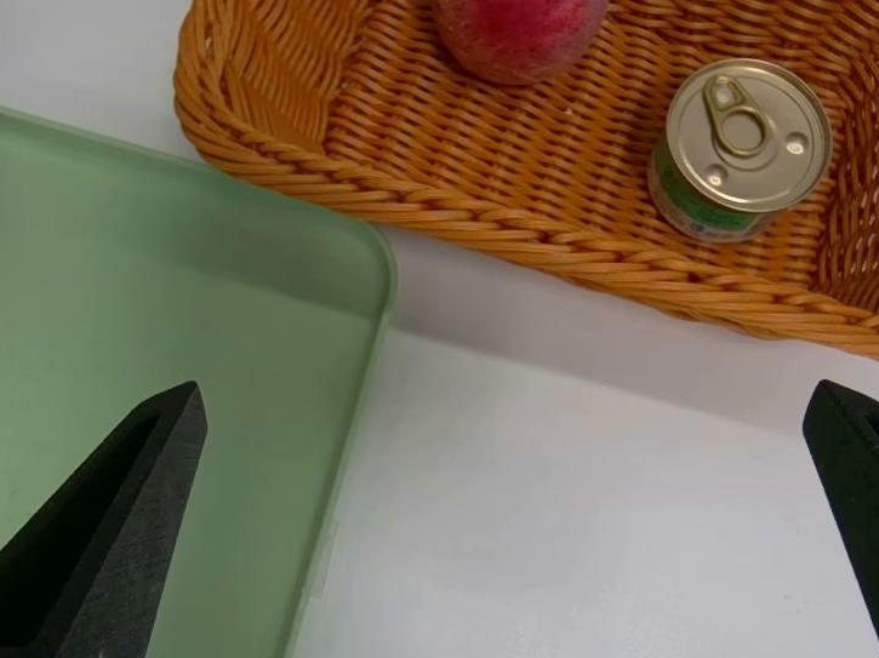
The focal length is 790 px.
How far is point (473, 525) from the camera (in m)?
0.323
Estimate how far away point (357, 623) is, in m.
0.311
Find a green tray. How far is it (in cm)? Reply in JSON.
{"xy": [140, 276], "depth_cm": 32.6}
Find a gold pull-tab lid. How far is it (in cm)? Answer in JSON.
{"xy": [726, 98], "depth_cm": 31.2}
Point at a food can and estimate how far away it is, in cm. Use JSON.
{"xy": [743, 153], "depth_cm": 30.8}
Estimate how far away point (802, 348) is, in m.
0.352
